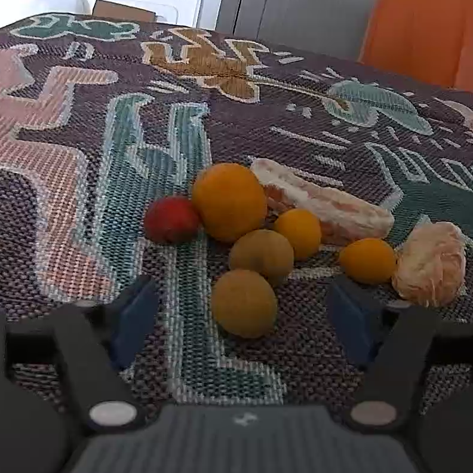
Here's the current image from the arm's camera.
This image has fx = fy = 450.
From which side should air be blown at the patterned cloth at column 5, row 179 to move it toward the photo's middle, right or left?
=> Left
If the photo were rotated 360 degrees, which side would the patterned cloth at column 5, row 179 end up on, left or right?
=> Left
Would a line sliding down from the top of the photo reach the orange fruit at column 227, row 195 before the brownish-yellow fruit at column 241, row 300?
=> Yes
